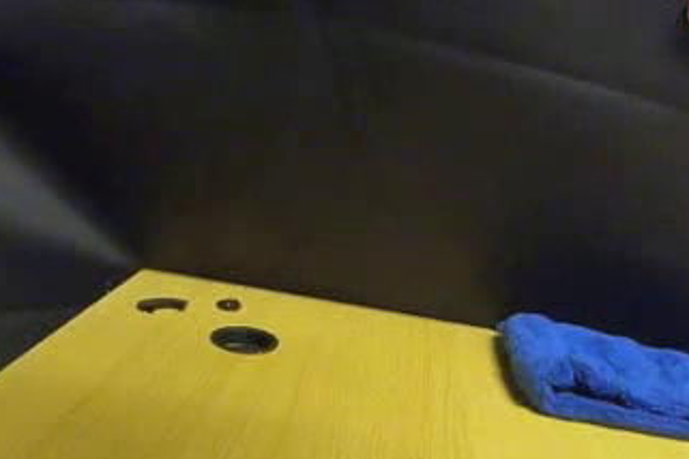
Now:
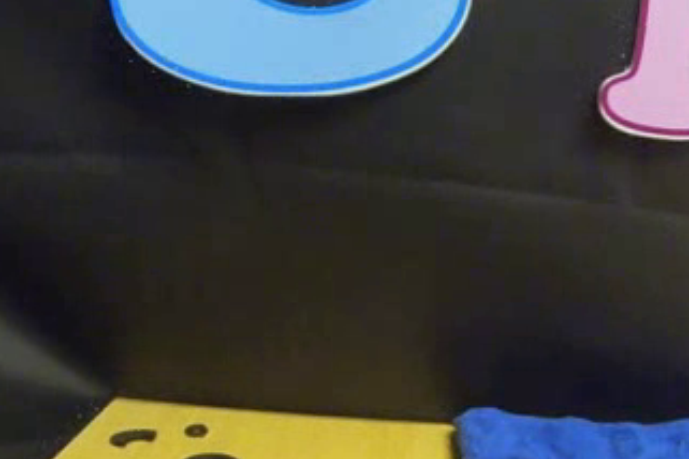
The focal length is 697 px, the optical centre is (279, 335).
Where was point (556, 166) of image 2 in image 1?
[641, 67]
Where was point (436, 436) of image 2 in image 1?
[481, 337]
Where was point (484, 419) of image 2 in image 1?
[533, 324]
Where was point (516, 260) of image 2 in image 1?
[588, 161]
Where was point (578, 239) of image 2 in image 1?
[653, 147]
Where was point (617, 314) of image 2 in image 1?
[681, 232]
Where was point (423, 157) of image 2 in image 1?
[507, 41]
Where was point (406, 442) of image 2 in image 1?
[451, 336]
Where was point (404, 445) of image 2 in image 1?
[449, 338]
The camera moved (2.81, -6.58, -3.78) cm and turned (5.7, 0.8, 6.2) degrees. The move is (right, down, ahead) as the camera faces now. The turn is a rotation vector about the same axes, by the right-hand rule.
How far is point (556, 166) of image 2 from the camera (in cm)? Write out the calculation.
Same point in image 1: (641, 67)
Lens distortion: too large to triangulate
Depth ≈ 53.7 cm
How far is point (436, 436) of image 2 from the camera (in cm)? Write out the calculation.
Same point in image 1: (481, 337)
Lens distortion: too large to triangulate
Depth ≈ 70.1 cm
